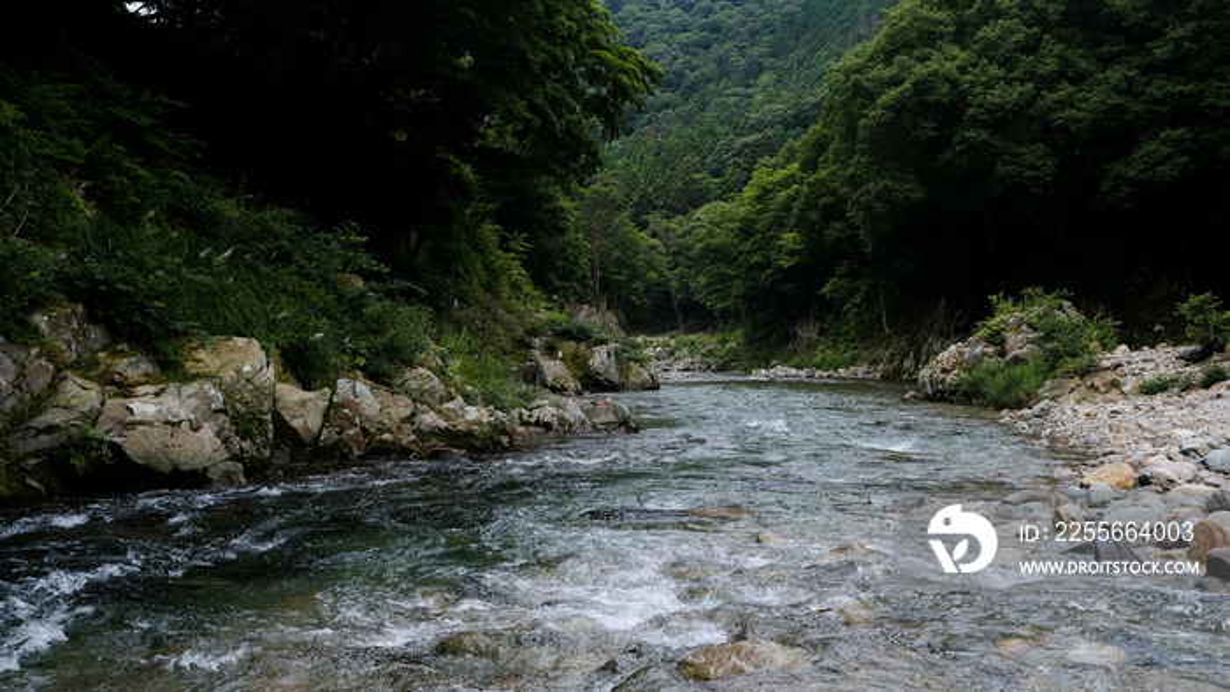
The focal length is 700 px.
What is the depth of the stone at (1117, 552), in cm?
445.3
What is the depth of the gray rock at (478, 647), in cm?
338.5
